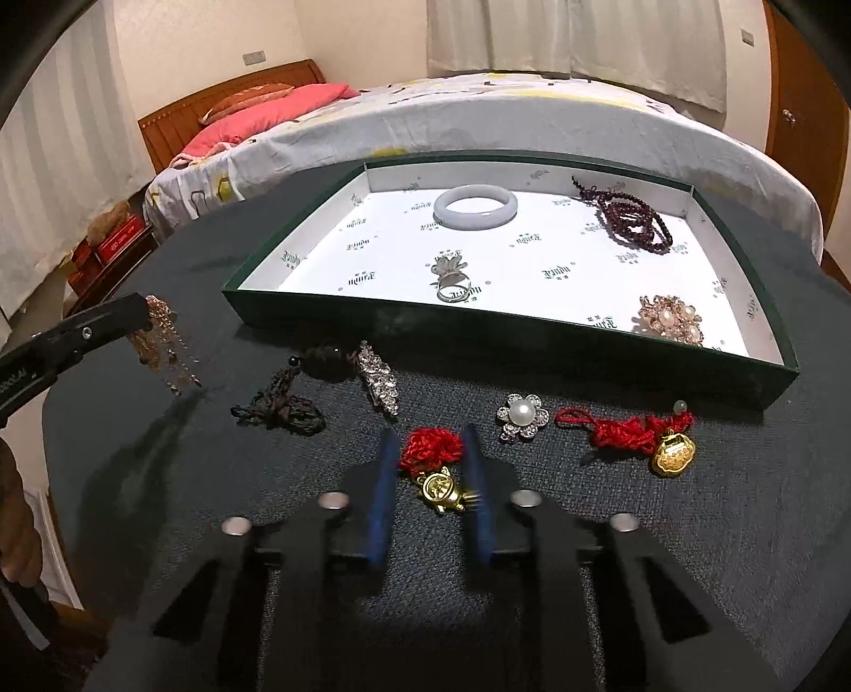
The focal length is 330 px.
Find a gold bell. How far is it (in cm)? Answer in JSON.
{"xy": [675, 452], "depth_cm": 9.9}
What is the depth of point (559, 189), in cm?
24.9
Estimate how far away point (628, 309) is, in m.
0.16
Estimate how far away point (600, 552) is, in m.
0.06
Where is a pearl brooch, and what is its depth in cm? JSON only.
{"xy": [521, 417], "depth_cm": 12.5}
